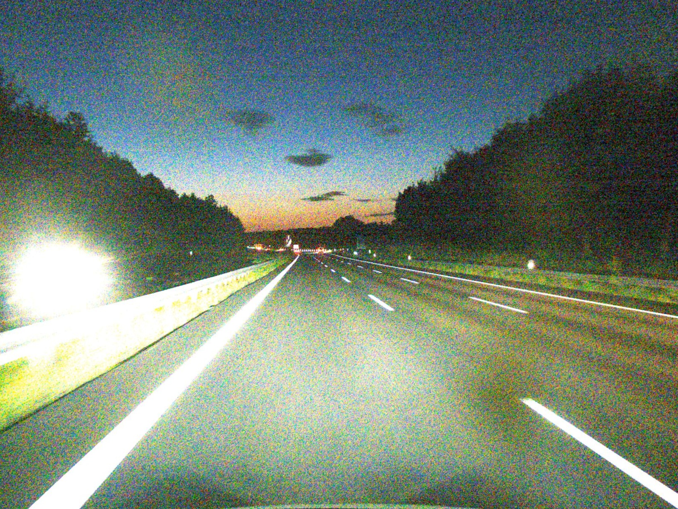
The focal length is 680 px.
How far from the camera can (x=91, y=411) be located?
21.4ft

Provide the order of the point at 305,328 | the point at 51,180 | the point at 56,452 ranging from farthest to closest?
1. the point at 51,180
2. the point at 305,328
3. the point at 56,452

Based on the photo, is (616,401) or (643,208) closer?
(616,401)

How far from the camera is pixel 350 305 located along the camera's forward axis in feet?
66.3

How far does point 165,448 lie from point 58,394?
2.37 meters

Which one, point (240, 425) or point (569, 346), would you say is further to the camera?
point (569, 346)

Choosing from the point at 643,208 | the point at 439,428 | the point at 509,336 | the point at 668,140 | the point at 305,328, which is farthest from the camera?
the point at 643,208

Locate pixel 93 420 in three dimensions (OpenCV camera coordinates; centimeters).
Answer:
(-221, 143, 613)

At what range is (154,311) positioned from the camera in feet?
44.1

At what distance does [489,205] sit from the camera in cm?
6764

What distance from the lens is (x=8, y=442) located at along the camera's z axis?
18.0 ft

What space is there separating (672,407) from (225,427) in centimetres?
465

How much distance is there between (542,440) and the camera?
231 inches

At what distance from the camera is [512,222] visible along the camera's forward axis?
65668 millimetres

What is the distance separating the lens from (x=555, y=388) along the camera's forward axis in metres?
8.01

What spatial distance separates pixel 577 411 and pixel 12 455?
5.10m

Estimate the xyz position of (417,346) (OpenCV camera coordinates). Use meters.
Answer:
(1.31, 1.46, 11.44)

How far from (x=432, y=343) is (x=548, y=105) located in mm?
42747

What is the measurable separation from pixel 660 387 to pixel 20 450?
7059 mm

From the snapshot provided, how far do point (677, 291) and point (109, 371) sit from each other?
2285cm

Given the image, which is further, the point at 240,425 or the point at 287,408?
the point at 287,408

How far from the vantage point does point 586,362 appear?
1027 centimetres

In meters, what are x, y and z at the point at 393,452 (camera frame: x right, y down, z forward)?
(0.42, 1.46, 5.33)
